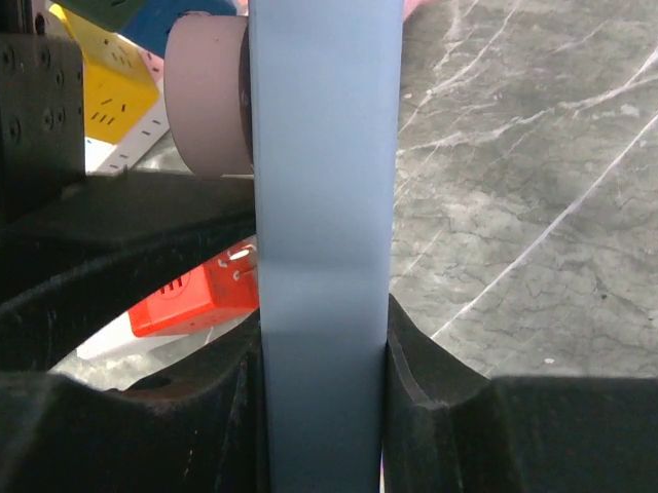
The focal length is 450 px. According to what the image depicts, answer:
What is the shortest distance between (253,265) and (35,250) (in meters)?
0.230

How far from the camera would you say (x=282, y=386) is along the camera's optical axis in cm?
9.9

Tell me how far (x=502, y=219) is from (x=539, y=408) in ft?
0.756

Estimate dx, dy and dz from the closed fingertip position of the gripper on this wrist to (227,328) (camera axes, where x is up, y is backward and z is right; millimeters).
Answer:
(-41, -174, -74)

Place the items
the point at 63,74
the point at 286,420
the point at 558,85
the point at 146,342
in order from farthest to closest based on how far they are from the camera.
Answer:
the point at 146,342, the point at 558,85, the point at 63,74, the point at 286,420

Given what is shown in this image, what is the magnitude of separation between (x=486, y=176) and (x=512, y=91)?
0.164 feet

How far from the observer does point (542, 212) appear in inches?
9.31

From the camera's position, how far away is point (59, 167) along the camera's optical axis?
127 mm

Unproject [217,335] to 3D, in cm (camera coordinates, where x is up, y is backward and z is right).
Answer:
(-6.5, -33.0, -8.1)

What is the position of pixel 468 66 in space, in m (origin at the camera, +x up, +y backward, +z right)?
(0.108, -0.261, 0.084)

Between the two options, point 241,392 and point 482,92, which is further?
point 482,92

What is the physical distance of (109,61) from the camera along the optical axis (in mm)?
302

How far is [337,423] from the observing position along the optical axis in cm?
10.0

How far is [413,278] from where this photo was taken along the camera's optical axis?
0.874 ft

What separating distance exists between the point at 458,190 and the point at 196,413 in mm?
224

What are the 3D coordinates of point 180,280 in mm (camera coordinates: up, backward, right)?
(-20, -268, -87)

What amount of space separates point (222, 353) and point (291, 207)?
0.107 ft

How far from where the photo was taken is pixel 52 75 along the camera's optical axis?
119 mm

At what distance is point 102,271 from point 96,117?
0.271 metres

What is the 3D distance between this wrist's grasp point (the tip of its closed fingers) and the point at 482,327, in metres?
0.131

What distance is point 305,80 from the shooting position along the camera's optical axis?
0.264ft

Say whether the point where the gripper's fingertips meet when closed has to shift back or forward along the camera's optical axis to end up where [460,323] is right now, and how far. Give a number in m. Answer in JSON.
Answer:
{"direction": "forward", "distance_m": 0.102}

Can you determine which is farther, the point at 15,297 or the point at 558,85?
the point at 558,85

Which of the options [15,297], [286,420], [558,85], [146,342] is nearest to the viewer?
[15,297]

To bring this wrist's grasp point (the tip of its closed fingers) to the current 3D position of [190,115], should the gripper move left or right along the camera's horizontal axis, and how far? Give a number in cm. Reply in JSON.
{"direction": "left", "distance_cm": 3.0}

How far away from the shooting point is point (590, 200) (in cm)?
22.6

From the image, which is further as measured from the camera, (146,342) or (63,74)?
(146,342)
